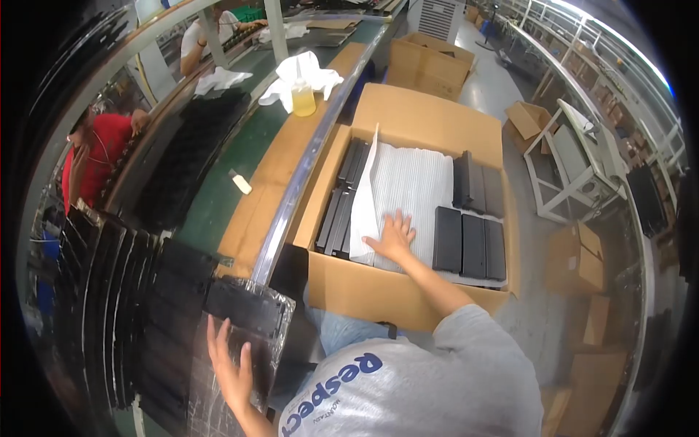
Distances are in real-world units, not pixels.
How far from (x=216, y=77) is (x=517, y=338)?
7.248ft

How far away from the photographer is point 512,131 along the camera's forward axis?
1533 mm

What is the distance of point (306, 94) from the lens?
0.52 meters

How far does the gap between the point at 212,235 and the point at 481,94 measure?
2747 mm

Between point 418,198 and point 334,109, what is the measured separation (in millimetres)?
352

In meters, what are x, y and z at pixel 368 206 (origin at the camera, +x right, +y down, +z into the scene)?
(0.036, -0.047, 0.547)

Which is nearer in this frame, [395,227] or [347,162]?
[395,227]

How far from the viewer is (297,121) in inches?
22.48

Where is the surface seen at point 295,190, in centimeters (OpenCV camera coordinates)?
(-13.0, -7.8, 48.1)

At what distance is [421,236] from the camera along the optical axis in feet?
1.81

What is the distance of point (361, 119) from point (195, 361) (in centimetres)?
78.9

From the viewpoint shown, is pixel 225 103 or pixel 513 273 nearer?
pixel 513 273

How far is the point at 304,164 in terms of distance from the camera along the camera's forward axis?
0.51 metres

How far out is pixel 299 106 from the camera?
549mm

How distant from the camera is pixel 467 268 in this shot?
50.0cm

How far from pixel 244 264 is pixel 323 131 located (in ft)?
1.28

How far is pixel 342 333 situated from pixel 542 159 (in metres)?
2.19

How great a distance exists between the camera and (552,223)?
119.0 cm

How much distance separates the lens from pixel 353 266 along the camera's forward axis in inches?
20.25

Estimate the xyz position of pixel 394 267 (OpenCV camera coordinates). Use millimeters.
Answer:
(96, 99, 517)
